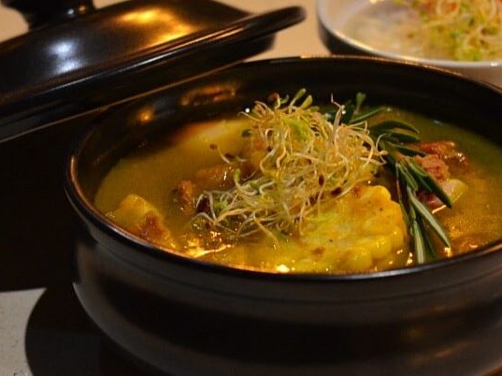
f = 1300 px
Question: Let me know the length of the shredded vegetable garnish seen at [292, 167].
A: 6cm
B: 3cm
C: 13cm
D: 1cm
Answer: A

Question: Estimate the true distance between the pot rim seen at [274, 276] and the shredded vegetable garnish seen at [292, 167].
A: 4cm
B: 15cm
C: 8cm
D: 28cm
Answer: C

Question: For a 1.7cm opening, is the shredded vegetable garnish seen at [292, 167] narrow enough?
A: Yes
B: No
Answer: B

